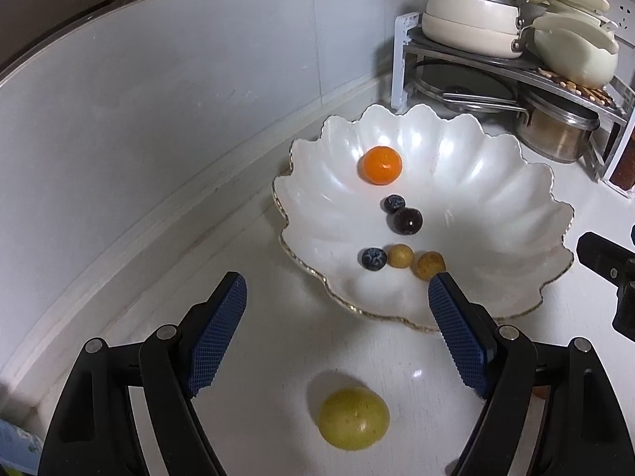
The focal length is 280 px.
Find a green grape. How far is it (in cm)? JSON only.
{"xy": [354, 416], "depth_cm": 13.1}
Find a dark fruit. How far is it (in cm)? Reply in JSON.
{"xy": [408, 219], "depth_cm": 25.7}
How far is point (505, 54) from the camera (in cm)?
31.2
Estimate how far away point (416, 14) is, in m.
0.38
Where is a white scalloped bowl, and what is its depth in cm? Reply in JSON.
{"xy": [497, 225], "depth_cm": 26.8}
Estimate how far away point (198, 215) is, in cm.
27.2
